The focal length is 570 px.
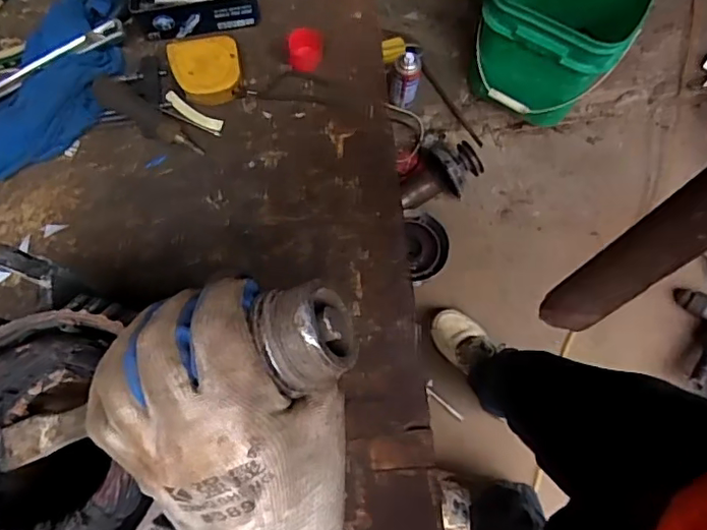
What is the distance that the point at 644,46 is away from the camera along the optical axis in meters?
1.212

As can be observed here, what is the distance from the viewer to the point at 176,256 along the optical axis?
1.680 feet

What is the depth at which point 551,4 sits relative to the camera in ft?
3.558

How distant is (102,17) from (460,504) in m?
1.005

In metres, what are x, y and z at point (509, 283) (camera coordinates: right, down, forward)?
(0.333, 0.034, 1.249)

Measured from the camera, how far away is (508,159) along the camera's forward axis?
4.293 ft

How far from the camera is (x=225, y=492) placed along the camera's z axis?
21.7 centimetres

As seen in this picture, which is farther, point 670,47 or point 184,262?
point 670,47

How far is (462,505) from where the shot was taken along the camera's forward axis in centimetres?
111.8

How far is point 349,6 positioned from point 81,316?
0.438 metres

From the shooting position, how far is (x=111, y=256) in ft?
1.671

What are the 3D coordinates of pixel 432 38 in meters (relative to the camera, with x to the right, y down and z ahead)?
(0.185, -0.533, 1.295)

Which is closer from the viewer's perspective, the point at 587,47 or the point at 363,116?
the point at 363,116

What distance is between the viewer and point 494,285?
49.19 inches

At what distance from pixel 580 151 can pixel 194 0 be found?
39.70 inches

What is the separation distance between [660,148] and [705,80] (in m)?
0.156

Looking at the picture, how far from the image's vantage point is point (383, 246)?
20.74 inches

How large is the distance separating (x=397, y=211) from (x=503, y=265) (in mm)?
779

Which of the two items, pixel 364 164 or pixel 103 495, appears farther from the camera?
pixel 364 164

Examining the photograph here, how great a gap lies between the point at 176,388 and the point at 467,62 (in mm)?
1243

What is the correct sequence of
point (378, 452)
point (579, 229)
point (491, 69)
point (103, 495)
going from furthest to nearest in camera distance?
point (579, 229) → point (491, 69) → point (378, 452) → point (103, 495)

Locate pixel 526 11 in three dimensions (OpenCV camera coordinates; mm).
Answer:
(311, -458, 997)

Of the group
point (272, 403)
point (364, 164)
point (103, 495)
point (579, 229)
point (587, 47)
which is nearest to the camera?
point (272, 403)
